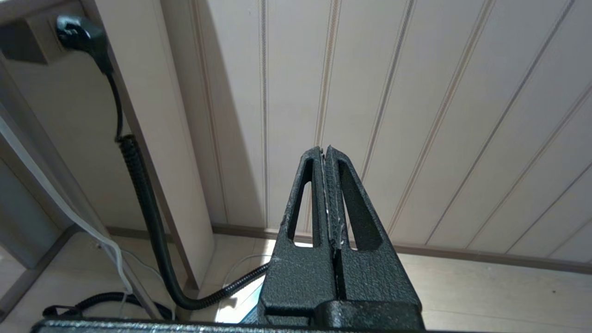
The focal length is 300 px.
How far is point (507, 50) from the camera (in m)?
0.528
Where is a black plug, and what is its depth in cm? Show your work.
Location: (81, 35)
Opposite edges: (80, 50), (97, 25)
Apparent size = sqrt((97 - 80)^2 + (50 - 25)^2) = 30 px
Actual size: about 3.3 cm
Depth = focal length * actual size / apparent size = 300 * 3.3 / 30 = 33.0 cm
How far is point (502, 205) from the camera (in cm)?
76.9
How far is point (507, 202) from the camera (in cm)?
76.1
